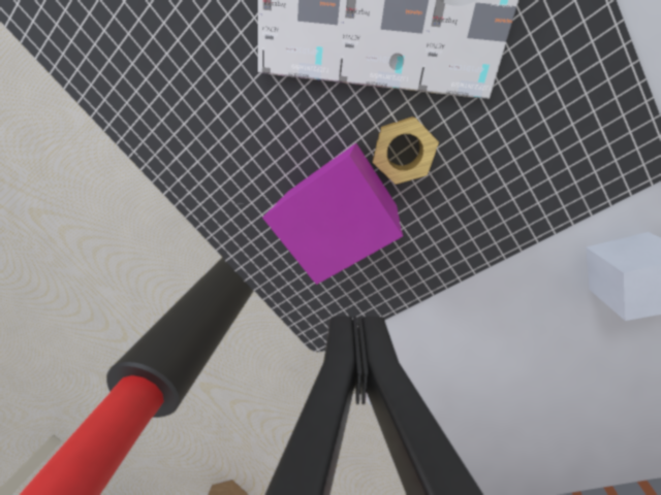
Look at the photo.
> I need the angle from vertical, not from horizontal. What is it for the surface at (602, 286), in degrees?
0 degrees
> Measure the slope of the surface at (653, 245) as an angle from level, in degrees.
90 degrees
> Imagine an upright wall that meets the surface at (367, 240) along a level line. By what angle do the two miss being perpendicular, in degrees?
0 degrees
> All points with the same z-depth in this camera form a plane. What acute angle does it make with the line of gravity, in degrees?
64 degrees
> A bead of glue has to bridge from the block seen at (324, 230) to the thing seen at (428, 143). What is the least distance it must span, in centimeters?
0.5 centimeters
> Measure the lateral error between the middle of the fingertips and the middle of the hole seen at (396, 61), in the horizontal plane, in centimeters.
11.1 centimeters
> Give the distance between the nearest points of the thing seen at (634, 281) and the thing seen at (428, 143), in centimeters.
14.3 centimeters
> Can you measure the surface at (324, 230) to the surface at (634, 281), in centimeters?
21.0 centimeters
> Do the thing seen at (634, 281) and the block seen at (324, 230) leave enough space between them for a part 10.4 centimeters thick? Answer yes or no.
yes
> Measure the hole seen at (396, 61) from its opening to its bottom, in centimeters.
0.5 centimeters
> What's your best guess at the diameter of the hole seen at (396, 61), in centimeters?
1.0 centimeters
